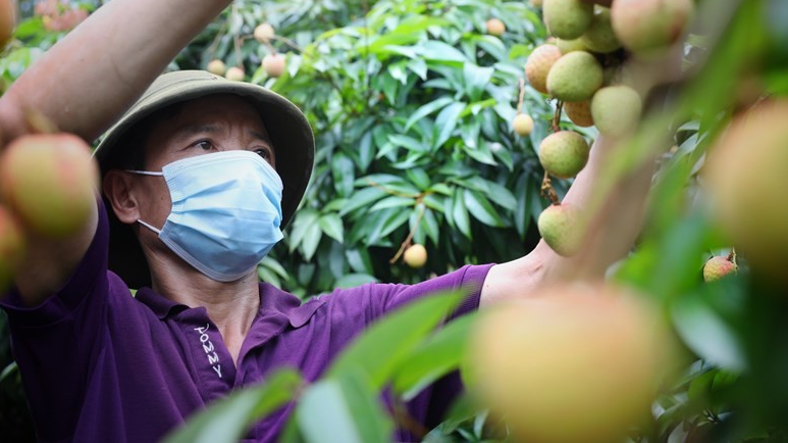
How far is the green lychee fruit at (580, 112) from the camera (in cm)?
75.6
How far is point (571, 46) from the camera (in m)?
0.695
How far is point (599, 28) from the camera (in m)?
0.659
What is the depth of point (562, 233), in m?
0.762
